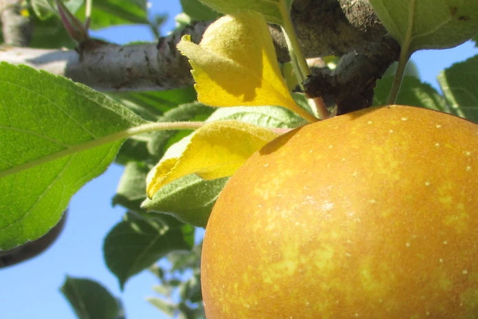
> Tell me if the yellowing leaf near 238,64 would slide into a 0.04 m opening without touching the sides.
Yes.
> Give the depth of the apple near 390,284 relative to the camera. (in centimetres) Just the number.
17.4
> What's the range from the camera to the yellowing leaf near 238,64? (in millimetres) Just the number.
206
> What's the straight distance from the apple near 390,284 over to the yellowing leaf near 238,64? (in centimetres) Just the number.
6.0
